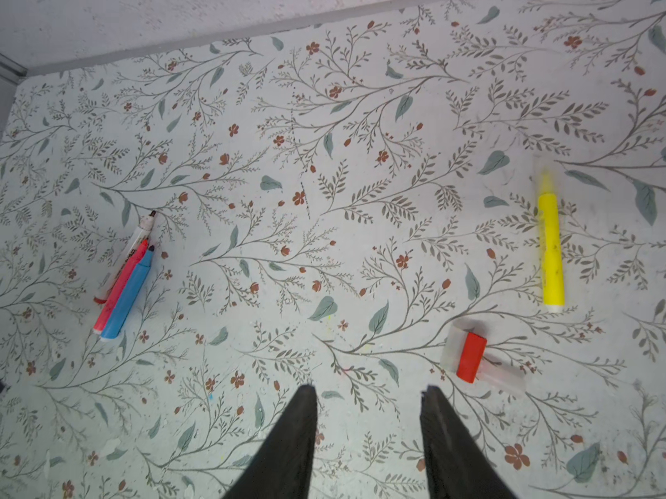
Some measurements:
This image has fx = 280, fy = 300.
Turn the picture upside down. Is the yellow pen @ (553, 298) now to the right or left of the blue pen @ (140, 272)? Left
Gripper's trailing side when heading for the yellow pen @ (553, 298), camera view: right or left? Left
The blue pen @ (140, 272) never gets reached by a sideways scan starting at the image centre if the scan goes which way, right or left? Right
